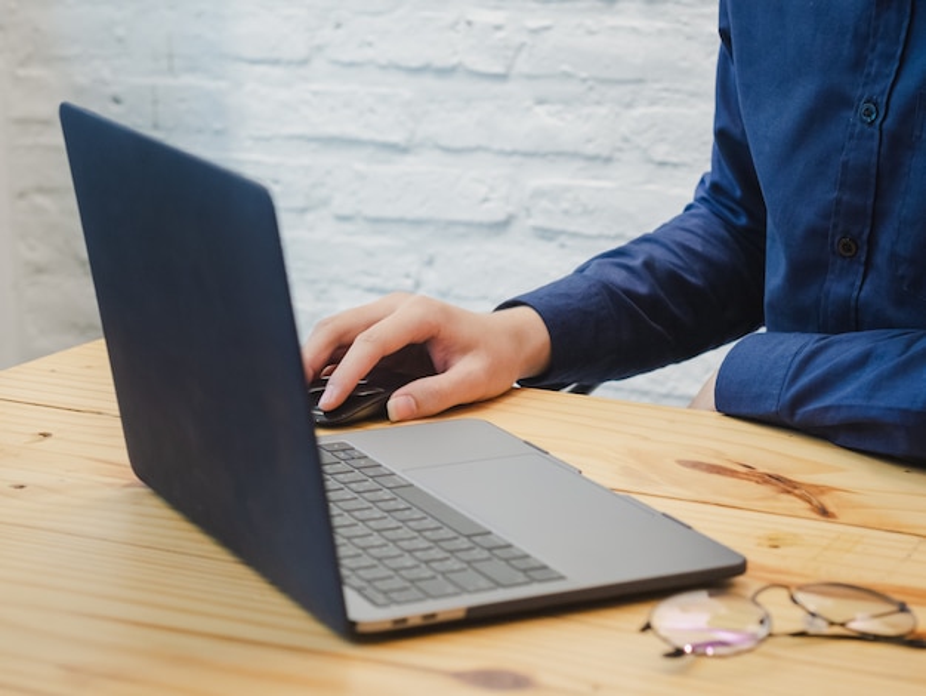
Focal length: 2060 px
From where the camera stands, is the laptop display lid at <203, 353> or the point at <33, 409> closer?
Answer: the laptop display lid at <203, 353>
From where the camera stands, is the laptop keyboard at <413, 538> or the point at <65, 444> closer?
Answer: the laptop keyboard at <413, 538>
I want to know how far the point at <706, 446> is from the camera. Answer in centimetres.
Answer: roughly 129.7 cm
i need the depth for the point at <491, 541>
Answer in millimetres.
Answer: roughly 1047 mm
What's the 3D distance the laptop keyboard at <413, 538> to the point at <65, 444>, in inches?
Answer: roughly 12.5 in
